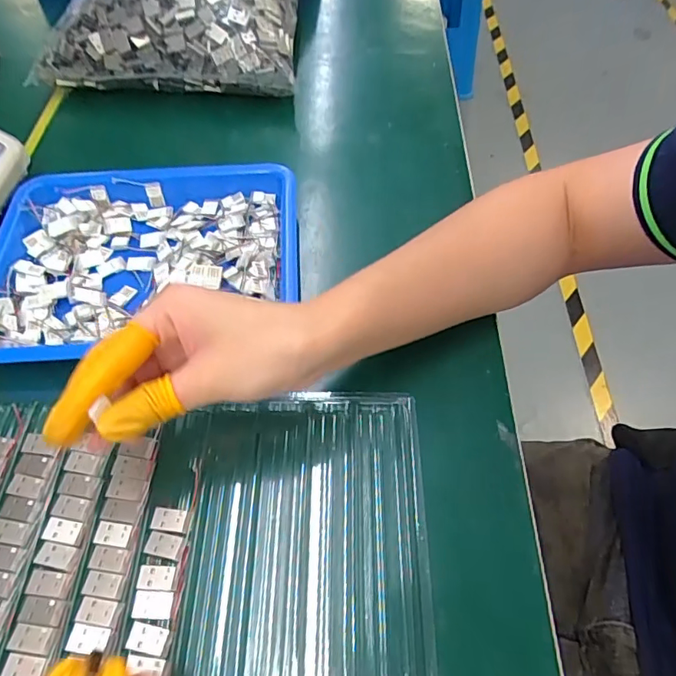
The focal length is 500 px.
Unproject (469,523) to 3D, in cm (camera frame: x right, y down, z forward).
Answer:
(7.2, 10.3, 27.8)

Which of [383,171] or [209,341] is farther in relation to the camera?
[383,171]

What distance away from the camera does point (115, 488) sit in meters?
0.277

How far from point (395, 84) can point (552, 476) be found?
402 mm

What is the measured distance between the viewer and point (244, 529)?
0.273m

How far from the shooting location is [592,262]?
0.350 metres

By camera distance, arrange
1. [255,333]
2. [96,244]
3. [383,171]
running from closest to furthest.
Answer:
1. [255,333]
2. [96,244]
3. [383,171]

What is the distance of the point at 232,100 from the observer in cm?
49.3

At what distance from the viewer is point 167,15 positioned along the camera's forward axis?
17.75 inches

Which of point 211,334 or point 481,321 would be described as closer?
point 211,334

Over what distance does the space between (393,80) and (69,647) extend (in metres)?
0.516

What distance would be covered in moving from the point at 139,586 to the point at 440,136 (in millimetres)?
419

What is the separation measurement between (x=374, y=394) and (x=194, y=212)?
0.686 ft

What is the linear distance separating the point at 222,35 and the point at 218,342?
35.0 centimetres

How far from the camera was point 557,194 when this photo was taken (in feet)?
1.094

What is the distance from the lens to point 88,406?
0.222 metres

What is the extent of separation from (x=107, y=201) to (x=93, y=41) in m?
0.179

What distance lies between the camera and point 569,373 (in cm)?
120.8

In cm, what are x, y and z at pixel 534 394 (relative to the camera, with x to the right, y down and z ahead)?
(46.6, 13.3, 120.1)

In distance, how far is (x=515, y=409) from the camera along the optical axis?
3.901ft

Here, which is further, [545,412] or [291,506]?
[545,412]

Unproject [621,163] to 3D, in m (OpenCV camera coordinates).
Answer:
(0.180, -0.111, 0.325)

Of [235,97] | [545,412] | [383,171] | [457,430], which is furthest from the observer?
[545,412]
